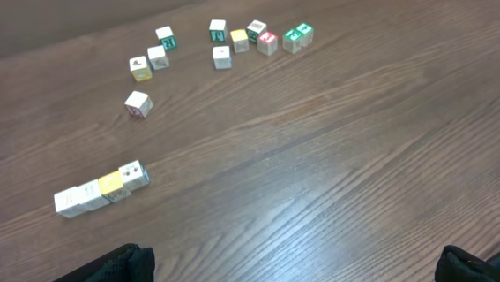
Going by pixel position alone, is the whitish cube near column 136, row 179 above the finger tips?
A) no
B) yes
B
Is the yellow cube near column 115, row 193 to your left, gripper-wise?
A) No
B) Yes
B
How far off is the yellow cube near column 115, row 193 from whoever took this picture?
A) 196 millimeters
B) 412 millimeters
B
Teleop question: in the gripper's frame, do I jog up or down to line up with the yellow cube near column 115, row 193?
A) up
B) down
B
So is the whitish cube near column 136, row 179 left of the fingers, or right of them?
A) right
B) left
B
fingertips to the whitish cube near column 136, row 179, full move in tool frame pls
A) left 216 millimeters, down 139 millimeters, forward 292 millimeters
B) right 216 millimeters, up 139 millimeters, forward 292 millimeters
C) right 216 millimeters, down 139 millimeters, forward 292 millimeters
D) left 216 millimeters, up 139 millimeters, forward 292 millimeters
A
